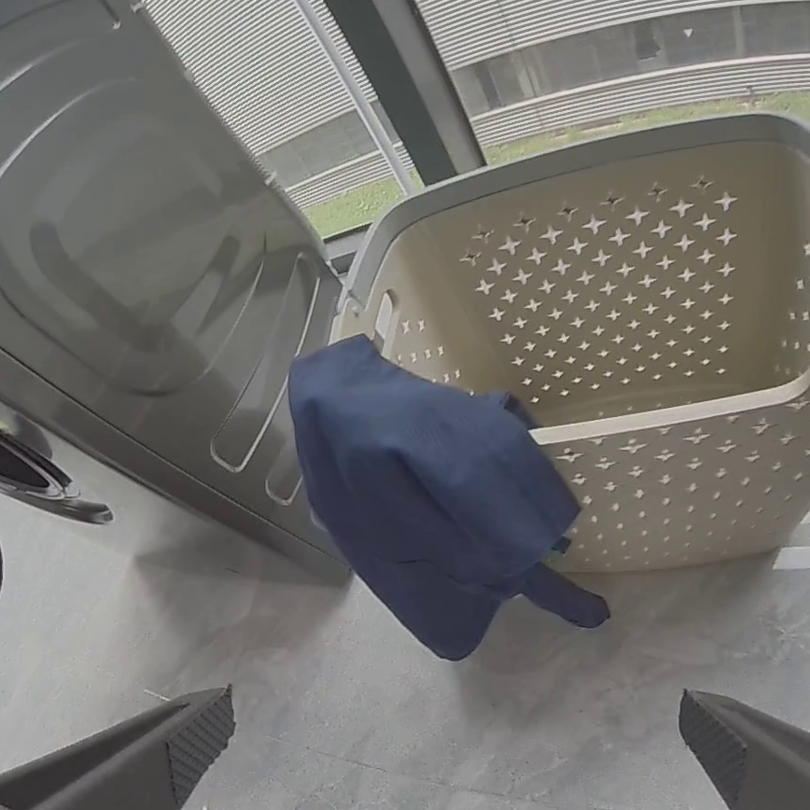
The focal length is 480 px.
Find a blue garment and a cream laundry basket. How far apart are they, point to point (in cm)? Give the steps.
Blue garment: at (433, 485), depth ≈ 25.7 cm
Cream laundry basket: at (700, 301), depth ≈ 46.0 cm
Offset in the image plane ≈ 32.6 cm
Depth offset = 46.0 - 25.7 = 20.3 cm
Total distance = √(offset in the image plane² + depth offset²) = √(32.6² + 20.3²) = 38.4 cm
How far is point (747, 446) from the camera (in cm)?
26.6
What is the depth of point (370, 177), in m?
0.905
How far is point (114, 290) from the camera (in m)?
0.345
